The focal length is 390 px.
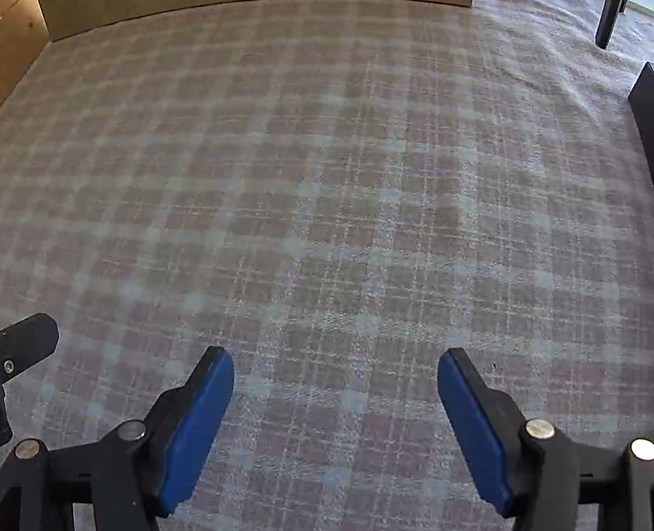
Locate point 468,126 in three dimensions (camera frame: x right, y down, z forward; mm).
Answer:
(95, -93, 236)

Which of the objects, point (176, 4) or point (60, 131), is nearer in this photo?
point (60, 131)

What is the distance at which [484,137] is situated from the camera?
23.1 cm

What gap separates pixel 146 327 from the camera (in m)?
0.20

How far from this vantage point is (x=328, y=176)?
0.23 m

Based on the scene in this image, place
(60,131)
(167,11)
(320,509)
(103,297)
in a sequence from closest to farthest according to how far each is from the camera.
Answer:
(320,509), (103,297), (60,131), (167,11)

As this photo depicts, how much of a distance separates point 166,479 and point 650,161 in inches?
13.21

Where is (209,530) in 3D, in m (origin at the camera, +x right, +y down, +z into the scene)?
(-0.059, 0.132, 0.153)

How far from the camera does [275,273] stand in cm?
20.6

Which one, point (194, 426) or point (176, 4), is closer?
point (194, 426)

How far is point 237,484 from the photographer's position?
163 mm

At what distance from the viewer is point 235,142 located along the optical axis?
0.25 m

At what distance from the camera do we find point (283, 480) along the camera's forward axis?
16.3 centimetres

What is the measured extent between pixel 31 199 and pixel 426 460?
13.33 inches

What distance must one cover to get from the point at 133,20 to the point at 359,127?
0.34m

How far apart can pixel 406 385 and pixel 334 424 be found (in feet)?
0.13

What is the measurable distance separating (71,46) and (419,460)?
0.55 metres

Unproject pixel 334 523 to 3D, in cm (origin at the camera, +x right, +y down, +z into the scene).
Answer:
(0.3, 12.1, 15.2)

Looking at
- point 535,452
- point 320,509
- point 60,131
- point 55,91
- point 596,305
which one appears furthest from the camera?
point 55,91

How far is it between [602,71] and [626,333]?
9.81 inches

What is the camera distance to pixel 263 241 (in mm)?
214

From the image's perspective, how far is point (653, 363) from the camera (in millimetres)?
161
